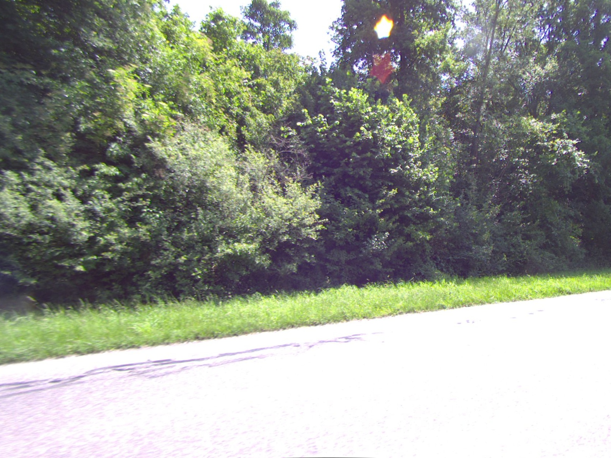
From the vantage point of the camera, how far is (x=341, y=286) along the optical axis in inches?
342

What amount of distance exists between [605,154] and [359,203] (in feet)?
43.7

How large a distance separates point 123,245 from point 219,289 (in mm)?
2013

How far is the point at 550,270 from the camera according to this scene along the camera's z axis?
46.9ft

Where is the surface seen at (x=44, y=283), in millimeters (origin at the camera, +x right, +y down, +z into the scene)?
(-1411, 285, 2142)

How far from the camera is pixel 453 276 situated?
10702mm

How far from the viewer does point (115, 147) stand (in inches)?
331

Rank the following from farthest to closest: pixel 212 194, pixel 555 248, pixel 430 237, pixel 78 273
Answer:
pixel 555 248, pixel 430 237, pixel 212 194, pixel 78 273

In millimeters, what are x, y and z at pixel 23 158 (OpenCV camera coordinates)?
(-5222, -1259, 7370)

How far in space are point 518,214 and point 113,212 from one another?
14.4 meters

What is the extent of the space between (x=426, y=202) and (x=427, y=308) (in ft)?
16.6

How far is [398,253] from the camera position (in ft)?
37.7

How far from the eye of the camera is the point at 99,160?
8.48m

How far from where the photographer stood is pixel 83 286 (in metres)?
2.41

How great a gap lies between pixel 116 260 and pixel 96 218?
1.29m

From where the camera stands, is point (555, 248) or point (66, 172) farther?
point (555, 248)

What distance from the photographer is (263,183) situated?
959 cm

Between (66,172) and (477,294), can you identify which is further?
(477,294)

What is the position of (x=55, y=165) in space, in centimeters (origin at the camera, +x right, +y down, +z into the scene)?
(-493, -122, 783)

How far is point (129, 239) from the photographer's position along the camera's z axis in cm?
749

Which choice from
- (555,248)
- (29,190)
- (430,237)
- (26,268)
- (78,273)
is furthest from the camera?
(555,248)

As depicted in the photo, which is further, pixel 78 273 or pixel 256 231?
pixel 256 231

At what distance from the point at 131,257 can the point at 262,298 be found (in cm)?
280
